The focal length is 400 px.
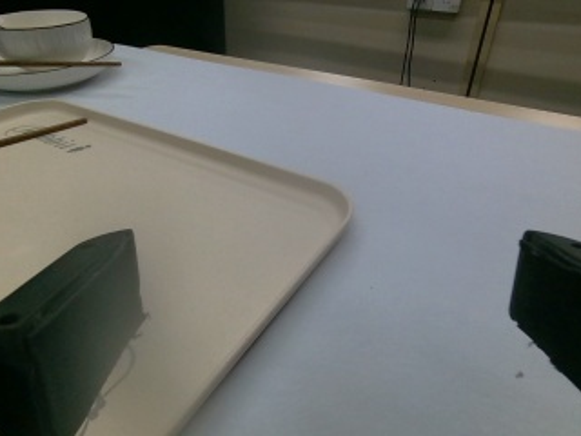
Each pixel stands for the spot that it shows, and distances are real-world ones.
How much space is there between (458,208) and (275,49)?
164.6 cm

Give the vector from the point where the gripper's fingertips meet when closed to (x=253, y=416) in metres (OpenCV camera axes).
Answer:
(-0.024, 0.074, 0.047)

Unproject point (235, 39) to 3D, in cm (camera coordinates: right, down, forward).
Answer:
(-25.6, -82.7, 181.8)

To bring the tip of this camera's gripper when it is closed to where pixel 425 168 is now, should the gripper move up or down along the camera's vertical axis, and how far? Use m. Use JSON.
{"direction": "up", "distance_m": 0.047}

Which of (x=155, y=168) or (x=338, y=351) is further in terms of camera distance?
(x=155, y=168)

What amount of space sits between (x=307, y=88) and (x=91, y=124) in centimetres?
24.0

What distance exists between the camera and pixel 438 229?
257 mm

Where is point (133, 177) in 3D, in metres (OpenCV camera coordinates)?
(-0.121, -0.032, 0.305)

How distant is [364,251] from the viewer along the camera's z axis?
24.0cm

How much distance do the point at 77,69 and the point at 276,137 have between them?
275 millimetres

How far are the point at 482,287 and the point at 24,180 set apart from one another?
327 millimetres

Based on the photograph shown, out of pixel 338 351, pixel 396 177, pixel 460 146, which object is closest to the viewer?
pixel 338 351

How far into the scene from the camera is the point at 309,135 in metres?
0.369

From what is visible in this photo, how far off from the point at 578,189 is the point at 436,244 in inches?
5.58

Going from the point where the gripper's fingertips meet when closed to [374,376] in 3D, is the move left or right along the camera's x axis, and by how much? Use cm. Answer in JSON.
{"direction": "right", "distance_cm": 2.8}

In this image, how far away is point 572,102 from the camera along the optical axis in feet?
4.198

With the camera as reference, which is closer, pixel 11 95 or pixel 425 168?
pixel 425 168

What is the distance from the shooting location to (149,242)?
0.795 ft

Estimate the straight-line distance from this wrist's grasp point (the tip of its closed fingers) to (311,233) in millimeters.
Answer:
137

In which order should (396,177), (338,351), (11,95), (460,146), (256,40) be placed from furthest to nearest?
1. (256,40)
2. (11,95)
3. (460,146)
4. (396,177)
5. (338,351)

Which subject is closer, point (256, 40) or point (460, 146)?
point (460, 146)

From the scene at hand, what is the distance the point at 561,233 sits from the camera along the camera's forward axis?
10.04 inches

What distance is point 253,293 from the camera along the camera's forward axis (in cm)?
21.0

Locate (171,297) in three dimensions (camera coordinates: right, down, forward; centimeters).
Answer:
(-6.3, 4.2, 20.8)

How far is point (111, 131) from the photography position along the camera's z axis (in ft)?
1.211

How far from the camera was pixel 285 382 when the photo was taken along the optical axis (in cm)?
17.2

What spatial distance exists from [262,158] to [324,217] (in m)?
0.097
